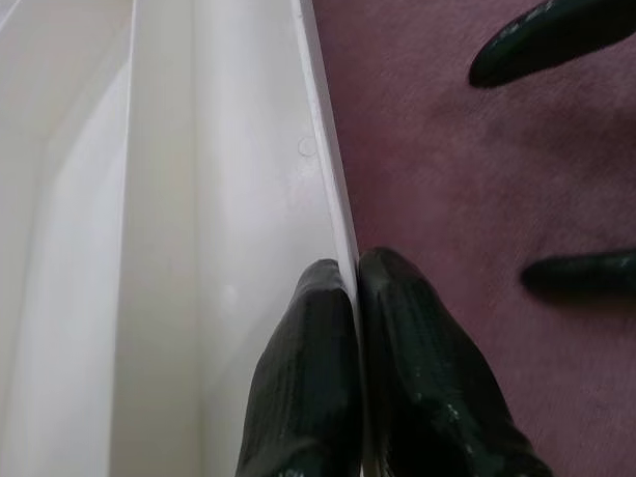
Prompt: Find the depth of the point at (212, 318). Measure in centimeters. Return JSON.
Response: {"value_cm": 14.5}

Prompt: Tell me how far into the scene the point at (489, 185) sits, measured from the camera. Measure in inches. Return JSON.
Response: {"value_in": 7.4}

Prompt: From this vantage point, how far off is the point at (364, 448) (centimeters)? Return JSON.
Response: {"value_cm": 6.7}

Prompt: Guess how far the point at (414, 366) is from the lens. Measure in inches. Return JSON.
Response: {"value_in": 2.4}

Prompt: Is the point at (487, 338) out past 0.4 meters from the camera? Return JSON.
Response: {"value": false}

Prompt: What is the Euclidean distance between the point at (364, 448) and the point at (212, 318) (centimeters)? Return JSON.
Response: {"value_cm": 8.9}

